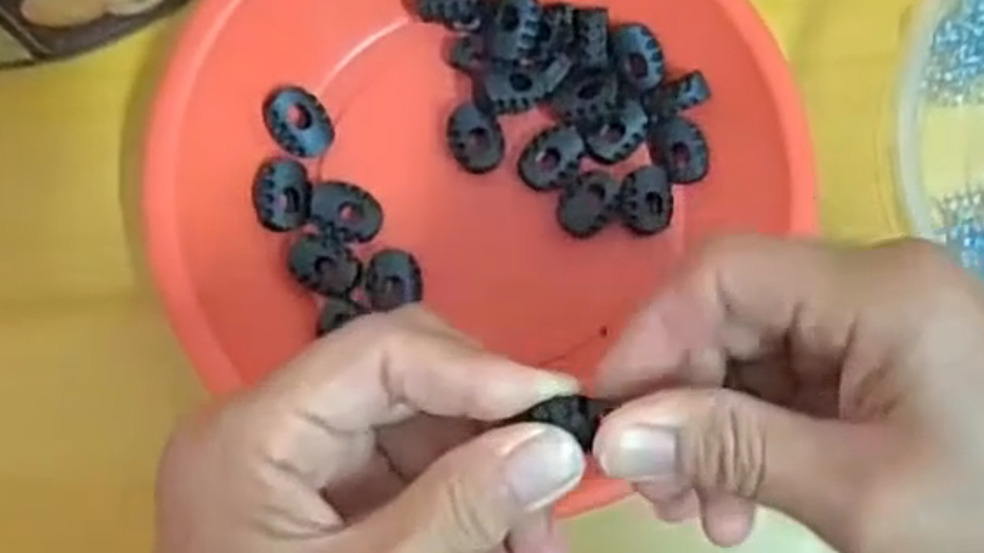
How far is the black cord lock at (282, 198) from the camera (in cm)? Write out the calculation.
Endpoints: (282, 155), (282, 232)
Physical span ≈ 2.4 cm
Apparent span = 232 − 155 = 77 px
Focal length ≈ 1070 px
Depth = focal length × physical span / apparent span = 1070 × 2.4 / 77 = 33.4 cm
